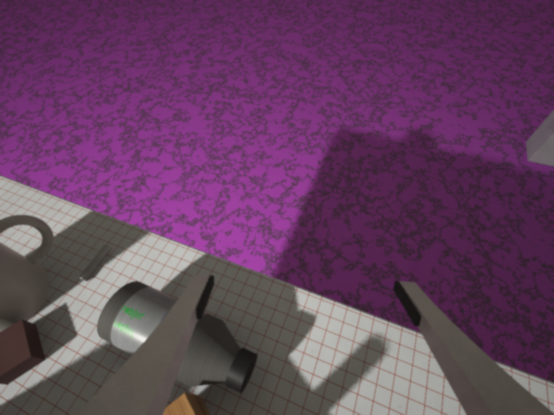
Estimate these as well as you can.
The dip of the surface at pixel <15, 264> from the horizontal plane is 90 degrees.
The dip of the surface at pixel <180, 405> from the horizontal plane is 0 degrees.
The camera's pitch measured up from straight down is 35 degrees.
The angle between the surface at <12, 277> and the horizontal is 90 degrees.
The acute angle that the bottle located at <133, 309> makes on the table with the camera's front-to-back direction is 63 degrees.
